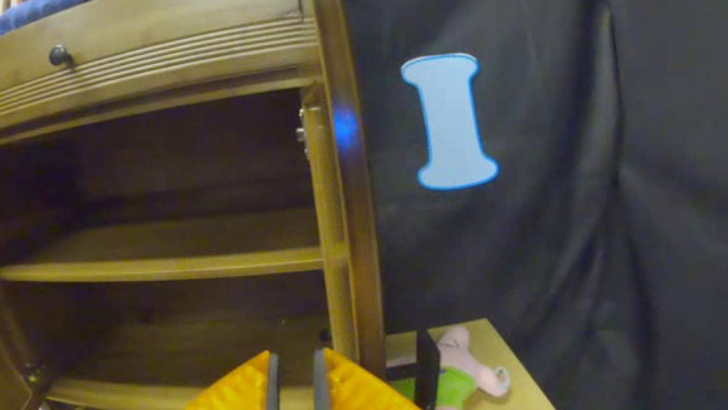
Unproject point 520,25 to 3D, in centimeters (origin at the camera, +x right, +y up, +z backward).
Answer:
(37.6, 44.6, -78.0)

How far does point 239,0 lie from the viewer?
0.348 m

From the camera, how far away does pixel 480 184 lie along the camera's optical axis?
0.841 meters

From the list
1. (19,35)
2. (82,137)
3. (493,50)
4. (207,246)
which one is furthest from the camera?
(493,50)

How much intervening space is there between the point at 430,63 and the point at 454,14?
150 mm

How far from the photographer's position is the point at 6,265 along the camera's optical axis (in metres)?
0.446

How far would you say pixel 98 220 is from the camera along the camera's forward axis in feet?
2.298

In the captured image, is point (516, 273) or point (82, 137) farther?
point (516, 273)

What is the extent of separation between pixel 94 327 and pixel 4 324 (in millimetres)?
291

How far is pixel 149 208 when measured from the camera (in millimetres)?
717

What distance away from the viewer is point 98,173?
0.683 meters

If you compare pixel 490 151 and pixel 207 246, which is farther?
pixel 490 151

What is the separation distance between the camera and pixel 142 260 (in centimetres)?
48.0

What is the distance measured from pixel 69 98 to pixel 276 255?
13.00 inches

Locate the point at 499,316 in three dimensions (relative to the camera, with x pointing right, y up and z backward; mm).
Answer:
(344, -310, -923)

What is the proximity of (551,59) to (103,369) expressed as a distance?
1.192 m

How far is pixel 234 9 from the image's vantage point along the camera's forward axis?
34.9 cm
